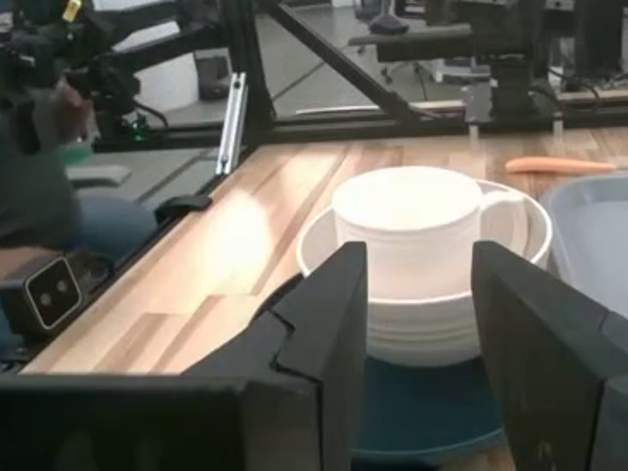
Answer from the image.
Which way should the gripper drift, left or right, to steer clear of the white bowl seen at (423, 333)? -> left
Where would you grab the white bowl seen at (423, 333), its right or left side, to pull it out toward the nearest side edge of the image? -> right
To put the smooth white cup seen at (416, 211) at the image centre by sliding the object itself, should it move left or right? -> left
